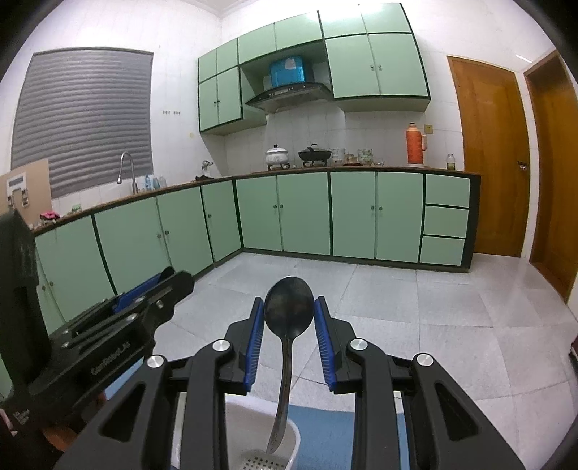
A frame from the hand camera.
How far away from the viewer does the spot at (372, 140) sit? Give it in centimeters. 183.8 cm
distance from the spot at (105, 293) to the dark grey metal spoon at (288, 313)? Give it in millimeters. 1456 mm
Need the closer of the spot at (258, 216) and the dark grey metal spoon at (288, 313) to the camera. the dark grey metal spoon at (288, 313)
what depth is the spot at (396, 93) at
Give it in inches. 48.5 in
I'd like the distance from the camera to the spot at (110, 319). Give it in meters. 0.080 m
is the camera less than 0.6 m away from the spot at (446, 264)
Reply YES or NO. NO
